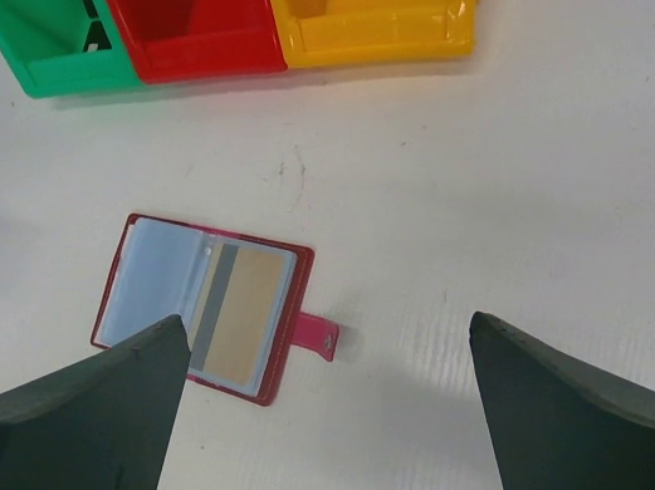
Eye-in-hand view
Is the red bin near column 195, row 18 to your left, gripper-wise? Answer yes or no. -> yes
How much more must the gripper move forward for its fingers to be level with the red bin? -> 31.9 centimeters
